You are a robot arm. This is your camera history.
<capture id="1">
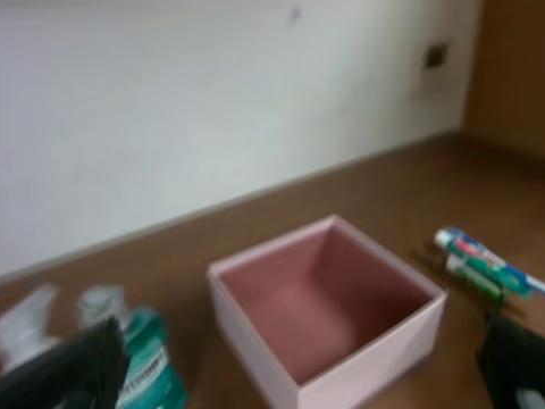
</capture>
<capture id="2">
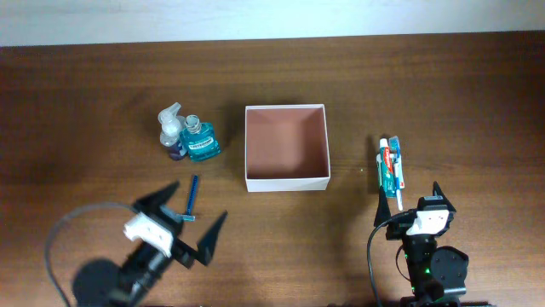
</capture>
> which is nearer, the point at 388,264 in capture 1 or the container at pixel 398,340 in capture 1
container at pixel 398,340 in capture 1
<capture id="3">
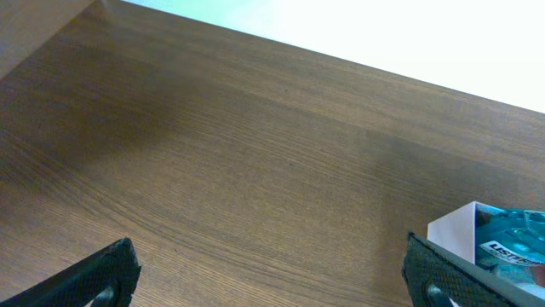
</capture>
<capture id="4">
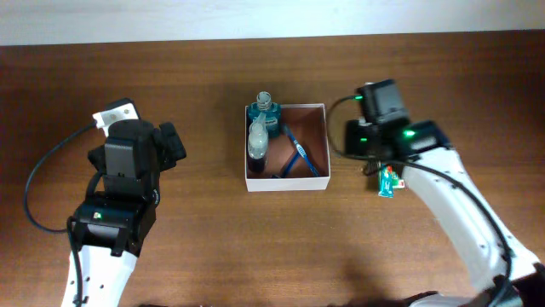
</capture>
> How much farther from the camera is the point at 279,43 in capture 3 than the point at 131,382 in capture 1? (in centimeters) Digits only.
23.9
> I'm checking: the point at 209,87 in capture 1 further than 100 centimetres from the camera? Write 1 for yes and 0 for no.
0
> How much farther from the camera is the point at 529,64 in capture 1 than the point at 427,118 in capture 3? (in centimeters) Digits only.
36.2
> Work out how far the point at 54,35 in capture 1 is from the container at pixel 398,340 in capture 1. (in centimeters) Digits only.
55.8
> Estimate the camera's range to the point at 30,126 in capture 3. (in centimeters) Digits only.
43.5
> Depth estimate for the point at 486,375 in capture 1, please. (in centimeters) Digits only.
8.7
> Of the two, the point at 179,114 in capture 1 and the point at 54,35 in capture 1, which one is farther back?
point at 179,114 in capture 1
